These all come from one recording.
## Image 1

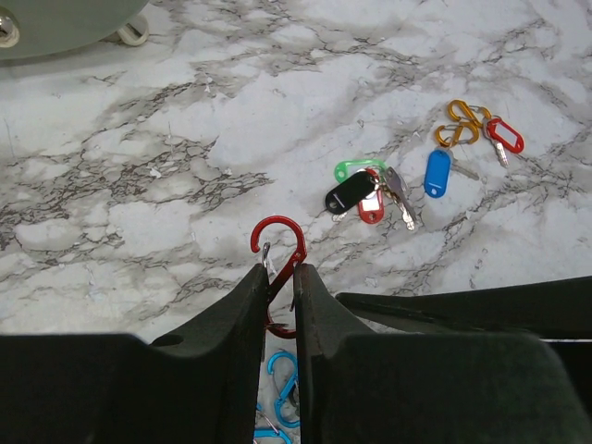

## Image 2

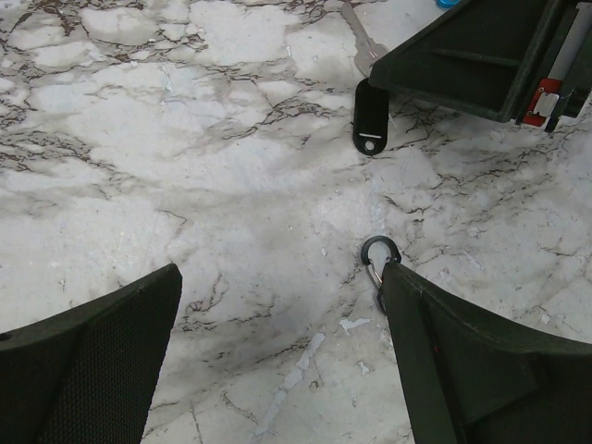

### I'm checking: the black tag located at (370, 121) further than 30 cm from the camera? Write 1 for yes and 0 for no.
0

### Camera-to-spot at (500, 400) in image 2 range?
The camera is 6.5 cm from the spot at (500, 400) in image 2.

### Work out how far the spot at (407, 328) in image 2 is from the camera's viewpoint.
11.8 cm from the camera.

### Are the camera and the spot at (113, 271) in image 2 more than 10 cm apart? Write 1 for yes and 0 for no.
1

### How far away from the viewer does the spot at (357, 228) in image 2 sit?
The camera is 21.5 cm from the spot at (357, 228) in image 2.

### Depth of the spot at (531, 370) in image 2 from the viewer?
5.6 cm from the camera.

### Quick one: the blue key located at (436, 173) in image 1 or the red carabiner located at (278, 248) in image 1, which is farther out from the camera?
That's the blue key.

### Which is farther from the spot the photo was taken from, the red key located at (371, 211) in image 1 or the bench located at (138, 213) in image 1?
It would be the red key.

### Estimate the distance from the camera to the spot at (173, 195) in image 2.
19.8 cm from the camera.

